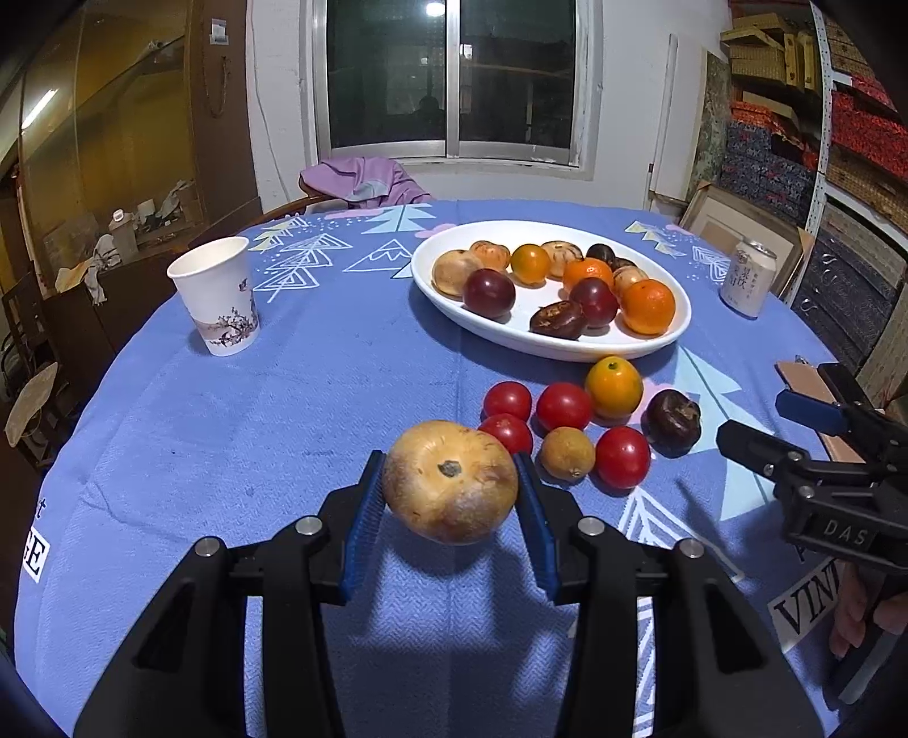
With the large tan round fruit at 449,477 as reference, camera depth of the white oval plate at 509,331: farther.
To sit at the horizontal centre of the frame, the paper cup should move right.
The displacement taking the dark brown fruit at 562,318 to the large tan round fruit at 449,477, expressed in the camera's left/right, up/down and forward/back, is 76 millimeters left, 68 millimeters down and 120 millimeters back.
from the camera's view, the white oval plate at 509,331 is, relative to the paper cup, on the right.
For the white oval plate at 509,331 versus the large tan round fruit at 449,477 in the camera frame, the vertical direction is up.
